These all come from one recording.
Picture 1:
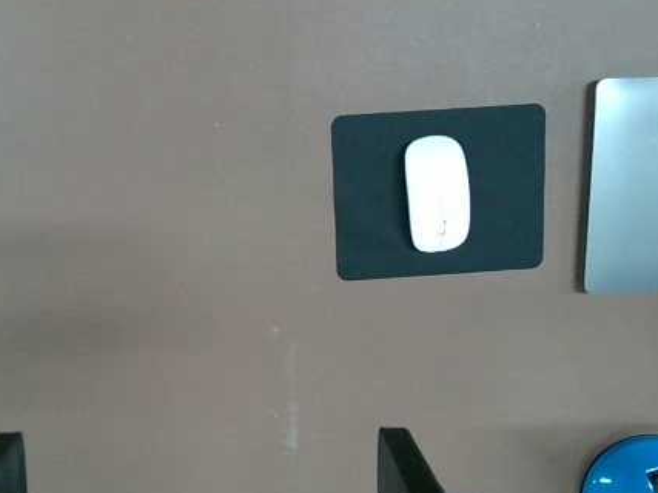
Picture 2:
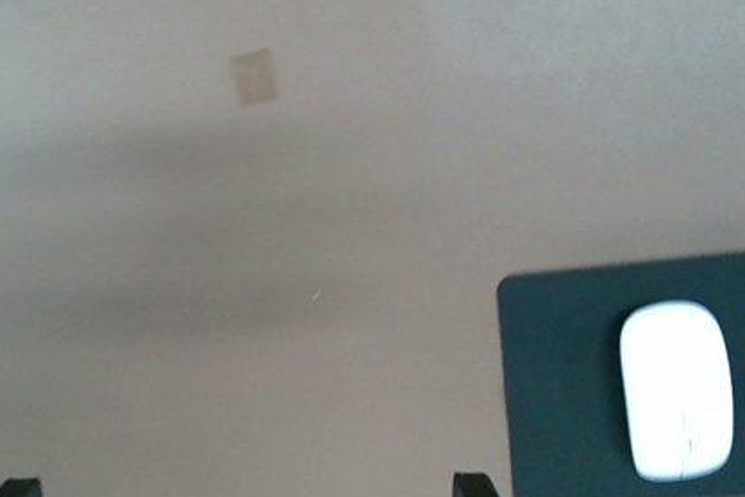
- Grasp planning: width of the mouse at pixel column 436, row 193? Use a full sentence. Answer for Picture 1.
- A gripper closing on the mouse at pixel column 436, row 193 needs an opening of about 5.9cm.
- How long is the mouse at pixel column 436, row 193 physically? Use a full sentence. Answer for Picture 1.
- Measured end to end, the mouse at pixel column 436, row 193 is approximately 11.1cm.
